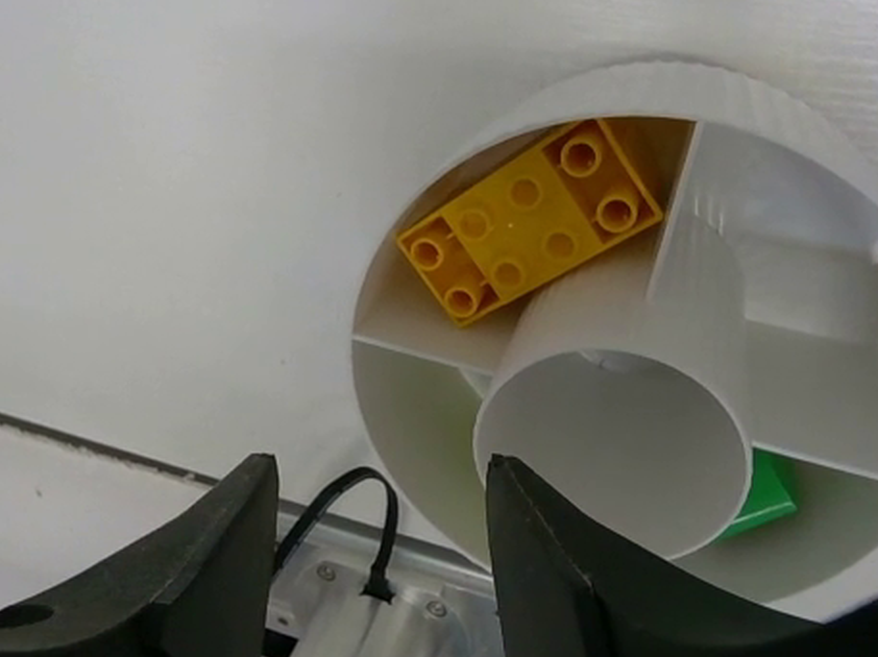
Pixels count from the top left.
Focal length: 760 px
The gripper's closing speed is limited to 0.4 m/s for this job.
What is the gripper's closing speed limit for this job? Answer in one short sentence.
The gripper's closing speed limit is 0.4 m/s.
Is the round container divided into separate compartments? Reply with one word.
Yes
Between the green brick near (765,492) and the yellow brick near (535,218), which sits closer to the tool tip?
yellow brick
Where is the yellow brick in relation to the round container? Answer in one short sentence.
The yellow brick is inside one of the compartments of the round white container.
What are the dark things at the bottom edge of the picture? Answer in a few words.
Black gripper fingers
